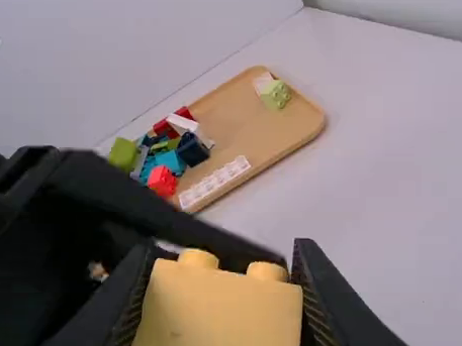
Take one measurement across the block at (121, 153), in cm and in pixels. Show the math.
Real size ≈ 3.7 cm
Edges: (110, 150), (134, 158)
Size in the image = √((134 - 110)² + (158 - 150)²) = 25 px
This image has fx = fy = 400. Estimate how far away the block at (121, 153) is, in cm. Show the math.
Depth = focal length · real size / size in the image = 400 · 3.7 / 25 = 59.2 cm
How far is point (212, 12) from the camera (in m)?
0.784
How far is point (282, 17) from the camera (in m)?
0.831
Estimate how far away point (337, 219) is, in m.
0.358
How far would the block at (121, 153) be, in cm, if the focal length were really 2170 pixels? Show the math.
Depth = focal length · real size / size in the image = 2170 · 3.7 / 25 = 321.2 cm
